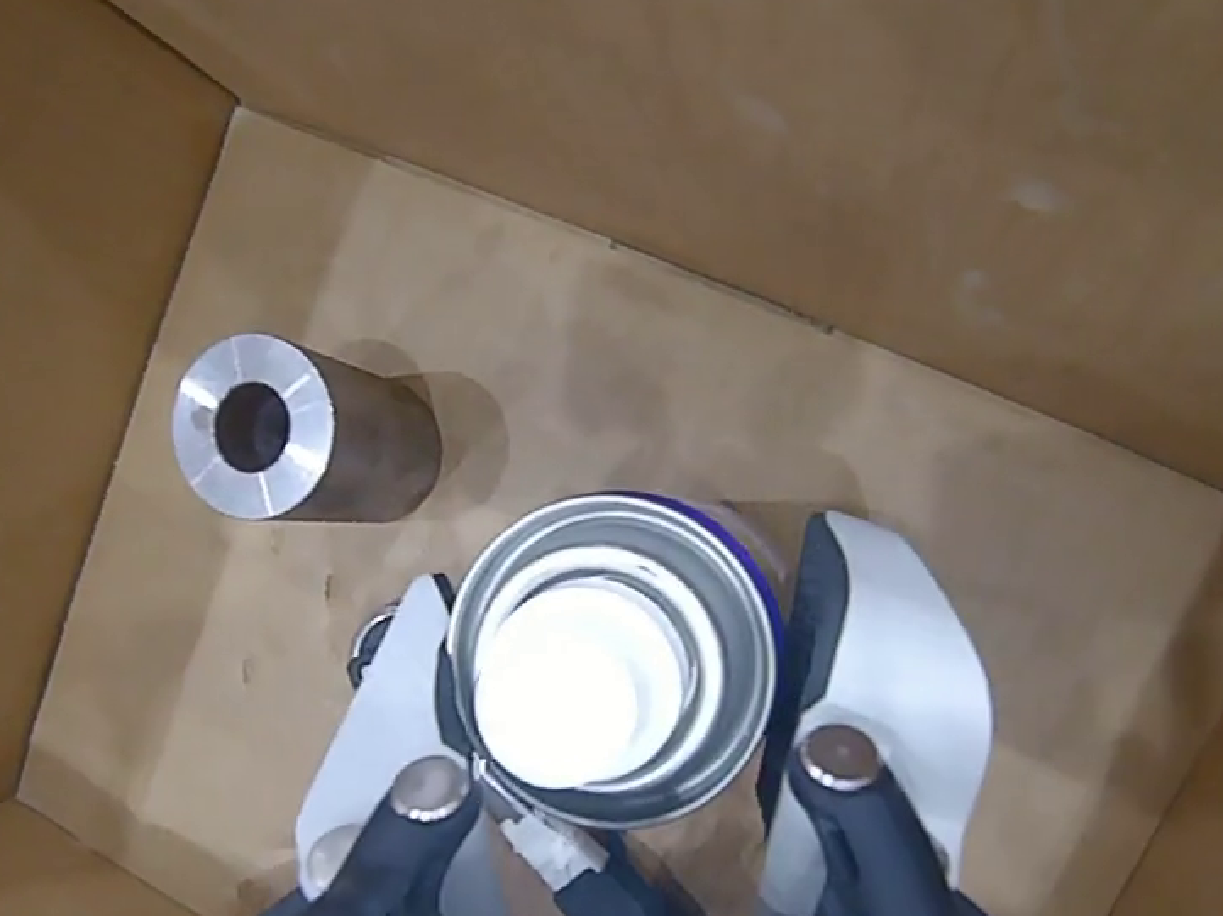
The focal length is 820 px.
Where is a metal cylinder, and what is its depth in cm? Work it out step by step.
Location: (280, 430)
Endpoints: (171, 425), (437, 430)
Size in pixels = sqrt((437 - 171)^2 + (430 - 425)^2) = 266 px
Real size ≈ 5.8 cm
Distance = focal length * real size / size in pixels = 820 * 5.8 / 266 = 17.9 cm
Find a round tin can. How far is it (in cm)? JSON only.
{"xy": [610, 629], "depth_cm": 9.7}
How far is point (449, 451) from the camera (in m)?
0.214
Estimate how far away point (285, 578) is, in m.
0.226
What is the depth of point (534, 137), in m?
0.152
